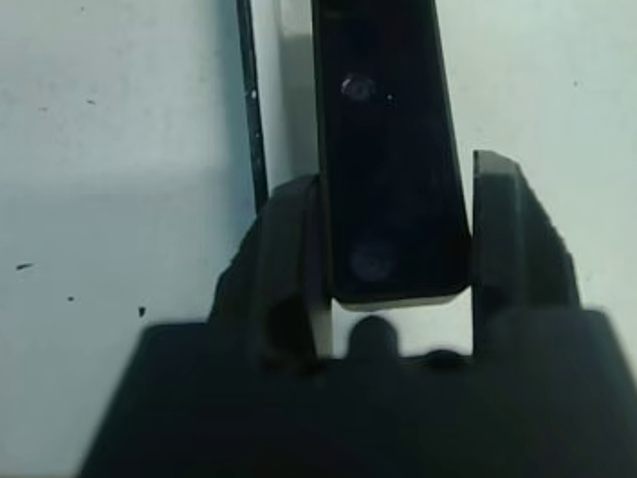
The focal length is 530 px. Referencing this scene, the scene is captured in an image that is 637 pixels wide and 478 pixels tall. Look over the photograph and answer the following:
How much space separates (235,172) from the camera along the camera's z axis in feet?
0.506

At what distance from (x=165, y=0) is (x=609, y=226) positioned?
152 mm

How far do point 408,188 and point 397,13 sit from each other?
0.041 metres

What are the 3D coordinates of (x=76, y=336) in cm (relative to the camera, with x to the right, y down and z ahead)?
(-6.3, 2.5, 15.2)

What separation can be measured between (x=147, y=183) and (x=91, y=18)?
0.157ft

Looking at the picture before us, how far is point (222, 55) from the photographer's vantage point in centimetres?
15.4

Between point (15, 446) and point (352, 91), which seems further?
point (15, 446)

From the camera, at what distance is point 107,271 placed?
152mm

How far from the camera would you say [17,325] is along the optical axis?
5.97 inches

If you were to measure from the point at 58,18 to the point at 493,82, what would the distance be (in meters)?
0.126

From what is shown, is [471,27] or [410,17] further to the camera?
[471,27]

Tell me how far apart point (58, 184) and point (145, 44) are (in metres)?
0.045

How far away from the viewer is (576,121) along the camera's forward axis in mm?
163

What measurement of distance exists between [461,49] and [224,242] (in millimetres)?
93

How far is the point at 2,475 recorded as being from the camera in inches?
5.95

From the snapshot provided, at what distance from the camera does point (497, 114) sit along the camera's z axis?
161 mm

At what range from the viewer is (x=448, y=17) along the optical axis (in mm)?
160

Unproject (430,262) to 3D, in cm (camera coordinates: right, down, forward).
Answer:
(2.1, 0.5, 10.1)

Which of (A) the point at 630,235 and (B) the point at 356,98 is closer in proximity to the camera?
(B) the point at 356,98

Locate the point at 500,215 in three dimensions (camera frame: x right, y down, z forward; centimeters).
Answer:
(3.0, -0.4, 8.7)

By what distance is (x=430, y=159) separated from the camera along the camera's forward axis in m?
0.105
